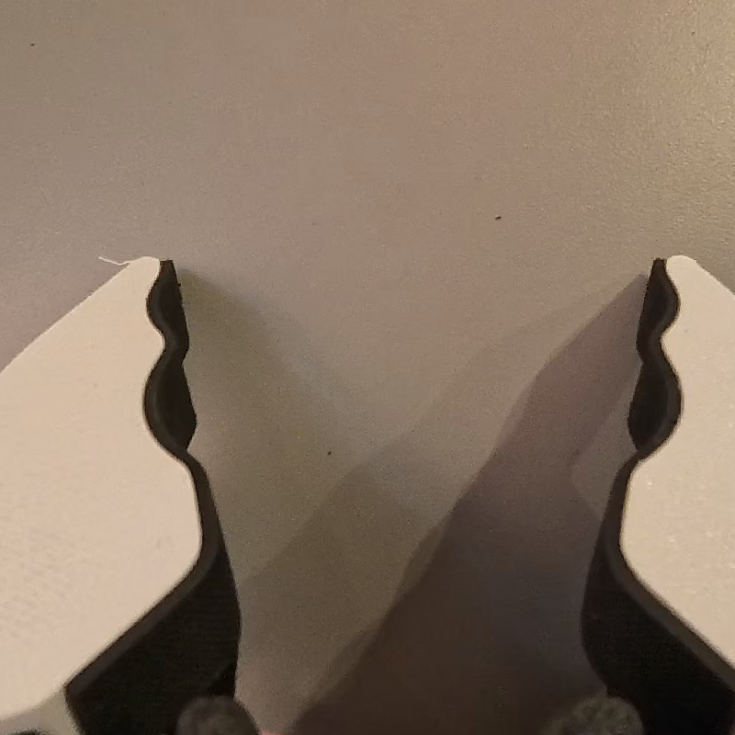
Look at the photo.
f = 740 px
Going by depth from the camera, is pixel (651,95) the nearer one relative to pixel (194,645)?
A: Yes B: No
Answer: B: No
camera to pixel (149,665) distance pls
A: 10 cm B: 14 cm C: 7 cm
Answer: C: 7 cm
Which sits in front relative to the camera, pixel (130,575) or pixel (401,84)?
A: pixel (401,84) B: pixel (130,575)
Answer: B: pixel (130,575)
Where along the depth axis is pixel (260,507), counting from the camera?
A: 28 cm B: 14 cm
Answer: B: 14 cm
